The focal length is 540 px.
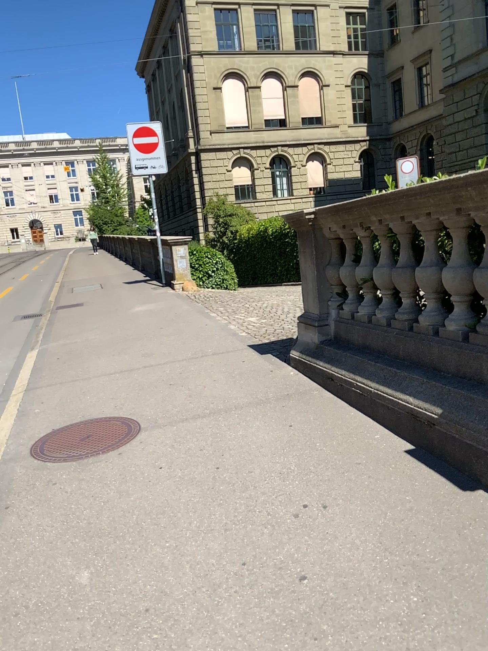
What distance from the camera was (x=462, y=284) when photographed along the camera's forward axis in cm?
291

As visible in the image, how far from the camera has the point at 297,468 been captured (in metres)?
2.96

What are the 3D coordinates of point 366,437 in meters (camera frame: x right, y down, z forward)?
(0.72, 0.68, 3.23)

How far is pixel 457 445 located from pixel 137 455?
188cm

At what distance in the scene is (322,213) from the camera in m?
4.20

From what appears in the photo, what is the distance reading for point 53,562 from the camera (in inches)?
93.3

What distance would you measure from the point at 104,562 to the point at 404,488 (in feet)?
4.68

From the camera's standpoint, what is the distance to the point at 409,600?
1.89m

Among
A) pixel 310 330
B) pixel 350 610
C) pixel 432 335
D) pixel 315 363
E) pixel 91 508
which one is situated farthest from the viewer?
pixel 310 330

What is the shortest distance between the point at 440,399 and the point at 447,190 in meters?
1.09

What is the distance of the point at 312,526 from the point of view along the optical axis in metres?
2.41

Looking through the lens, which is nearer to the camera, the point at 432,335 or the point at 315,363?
the point at 432,335

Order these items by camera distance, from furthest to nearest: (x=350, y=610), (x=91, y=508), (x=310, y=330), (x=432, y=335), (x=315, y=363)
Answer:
(x=310, y=330), (x=315, y=363), (x=432, y=335), (x=91, y=508), (x=350, y=610)

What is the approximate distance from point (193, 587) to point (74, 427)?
2.07 m

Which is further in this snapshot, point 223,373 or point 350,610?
point 223,373

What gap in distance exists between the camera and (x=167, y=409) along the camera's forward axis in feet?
13.5

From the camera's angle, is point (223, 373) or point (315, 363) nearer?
point (315, 363)

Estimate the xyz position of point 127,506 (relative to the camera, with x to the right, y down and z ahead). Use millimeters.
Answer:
(-603, 933, 2766)

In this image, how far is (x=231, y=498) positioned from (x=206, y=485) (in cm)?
21

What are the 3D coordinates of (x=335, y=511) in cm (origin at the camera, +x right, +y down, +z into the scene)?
(42, 87, 250)

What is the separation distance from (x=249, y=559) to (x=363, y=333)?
6.96 ft

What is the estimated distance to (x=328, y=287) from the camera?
447cm

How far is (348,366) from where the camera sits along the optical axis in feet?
12.7
